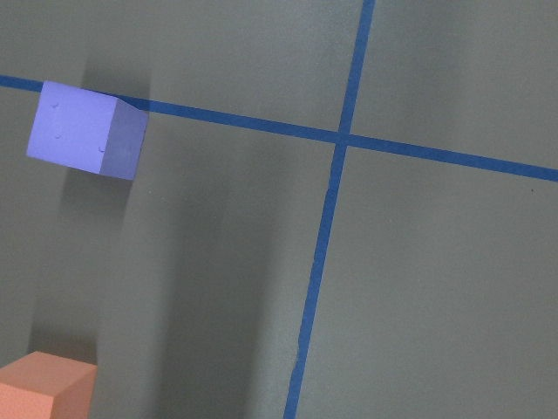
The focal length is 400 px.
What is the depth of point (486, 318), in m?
0.343
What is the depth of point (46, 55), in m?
0.371
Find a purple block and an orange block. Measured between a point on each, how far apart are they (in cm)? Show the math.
Purple block: pixel (85, 130), depth ≈ 30.6 cm
Orange block: pixel (44, 386), depth ≈ 31.3 cm
Difference in the image plane ≈ 20.2 cm
Depth difference = 31.3 − 30.6 = 0.7 cm
Total distance = √(difference in the image plane² + depth difference²) = √(20.2² + 0.7²) = 20.2 cm
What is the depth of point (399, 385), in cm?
34.7
